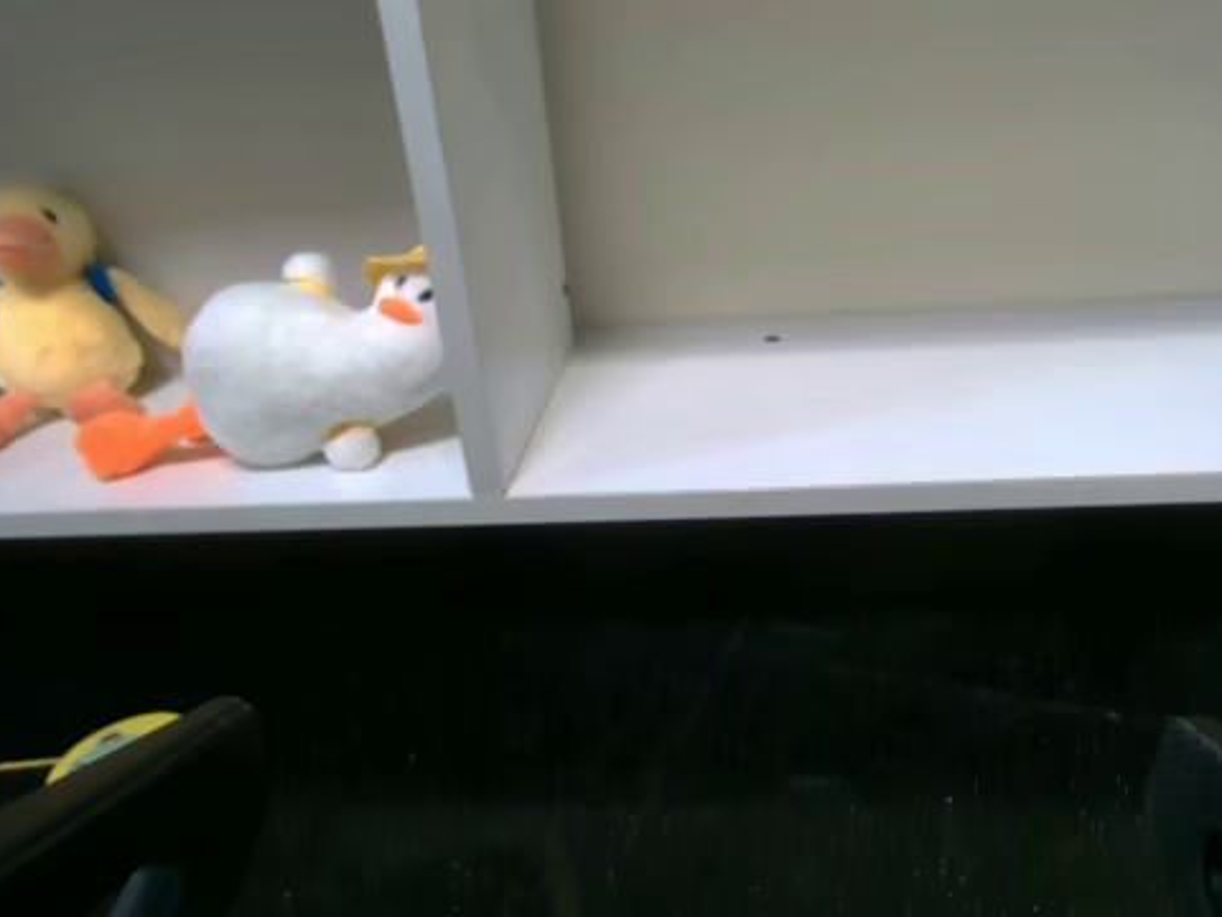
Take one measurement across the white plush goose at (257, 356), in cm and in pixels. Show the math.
True size ≈ 7.5 cm
Opposite edges: (253, 284), (264, 464)
Size in pixels = √((264 - 253)² + (464 - 284)²) = 180 px
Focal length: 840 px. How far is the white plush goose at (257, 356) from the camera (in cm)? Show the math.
Distance from the camera = focal length · true size / size in pixels = 840 · 7.5 / 180 = 35.0 cm
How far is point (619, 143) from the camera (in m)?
0.44
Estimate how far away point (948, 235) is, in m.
0.46
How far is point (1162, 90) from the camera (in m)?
0.43
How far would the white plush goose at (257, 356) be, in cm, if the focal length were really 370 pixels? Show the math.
Distance from the camera = focal length · true size / size in pixels = 370 · 7.5 / 180 = 15.4 cm
